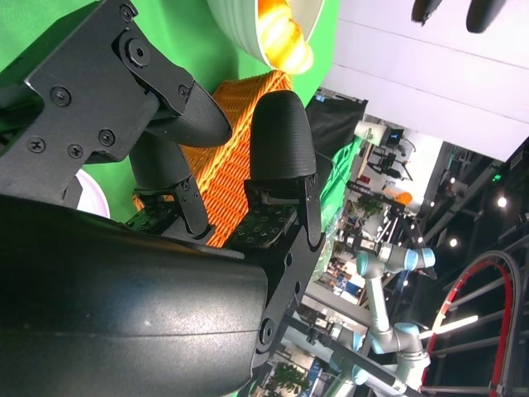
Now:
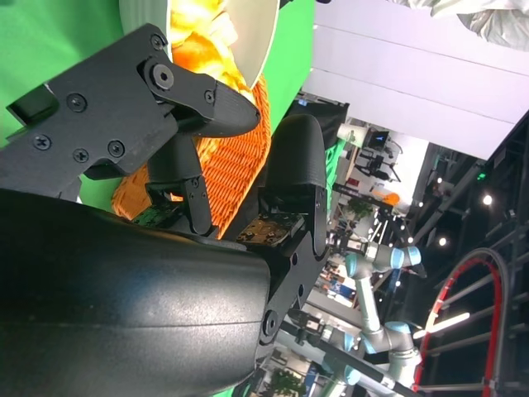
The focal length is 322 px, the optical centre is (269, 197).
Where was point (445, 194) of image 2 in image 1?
[458, 195]
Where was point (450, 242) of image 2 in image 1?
[461, 244]
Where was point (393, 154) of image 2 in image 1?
[405, 152]
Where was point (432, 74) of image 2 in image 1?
[452, 71]
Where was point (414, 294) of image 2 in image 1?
[421, 294]
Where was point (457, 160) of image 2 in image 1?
[472, 160]
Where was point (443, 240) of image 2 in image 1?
[454, 241]
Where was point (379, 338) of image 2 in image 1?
[388, 339]
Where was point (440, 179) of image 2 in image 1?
[453, 179]
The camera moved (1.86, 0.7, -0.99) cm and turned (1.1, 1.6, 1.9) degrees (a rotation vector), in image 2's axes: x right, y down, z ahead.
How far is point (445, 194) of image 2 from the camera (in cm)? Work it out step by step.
Match in image 1: (458, 195)
Lens distortion: small
With the camera's turn undone = (458, 195) rotated by (-1.1, -1.6, -1.9) degrees = (446, 195)
Parallax in x = 446 − 445 = 1 px, too small to triangulate
Depth ≈ 566.1 cm
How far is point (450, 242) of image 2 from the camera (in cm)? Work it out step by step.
Match in image 1: (461, 244)
Lens distortion: small
With the camera's turn undone = (461, 244) rotated by (-1.1, -1.6, -1.9) degrees = (451, 243)
Parallax in x = 451 − 450 = 1 px, too small to triangulate
Depth ≈ 563.9 cm
